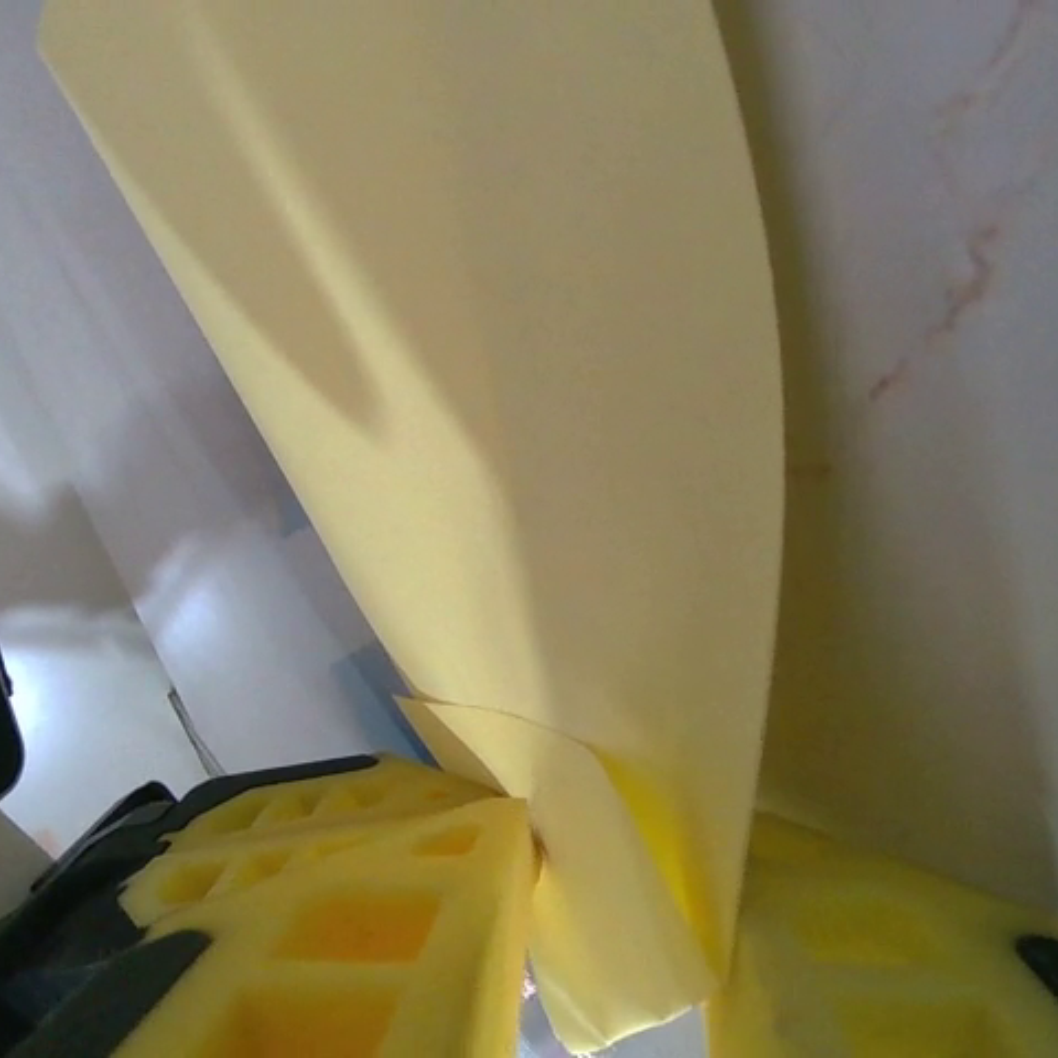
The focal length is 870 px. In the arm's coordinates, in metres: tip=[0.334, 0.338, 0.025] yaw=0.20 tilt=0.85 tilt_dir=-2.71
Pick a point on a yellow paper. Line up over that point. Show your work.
Yellow paper: pixel (459, 241)
Where the gripper would land: (612, 838)
Gap right in the image: about -0.021 m
Gap up in the image: about 0.058 m
Image right, in the arm's axes = (cos(yaw), sin(yaw)) = (cos(0.20), sin(0.20)) = (0.980, 0.199)
Image up, in the arm's axes = (-sin(yaw), cos(yaw)) = (-0.199, 0.980)
Move = gap right * image right + gap up * image up = -0.021 * (0.980, 0.199) + 0.058 * (-0.199, 0.980) = (-0.032, 0.053) m
Target = tip + move = (0.334, 0.338) + (-0.032, 0.053) = (0.302, 0.391) m
Length of the move = sqrt((-0.032)^2 + 0.053^2) = 0.062 m
Lined up to begin with (within 0.02 m)? 0.062 >= 0.02, so no
